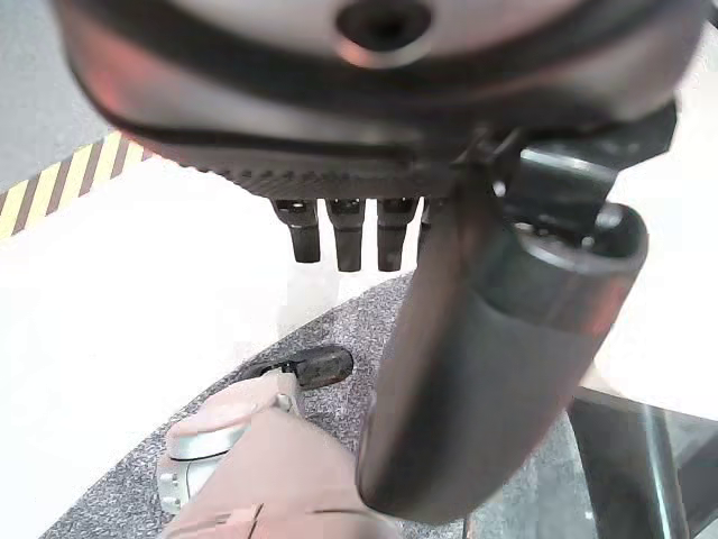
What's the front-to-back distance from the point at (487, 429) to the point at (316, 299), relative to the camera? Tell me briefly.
Roughly 58.6 cm farther from the camera.

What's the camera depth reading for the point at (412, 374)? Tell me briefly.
Around 6.1 cm.

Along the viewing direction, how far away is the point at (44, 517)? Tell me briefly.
51.2 cm, roughly.

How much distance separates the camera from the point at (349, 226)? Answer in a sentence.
Its depth is about 16.8 cm.

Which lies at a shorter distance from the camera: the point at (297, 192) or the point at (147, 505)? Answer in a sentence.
The point at (297, 192) is nearer the lens.

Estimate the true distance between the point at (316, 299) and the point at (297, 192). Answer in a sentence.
The distance is about 57.6 cm.

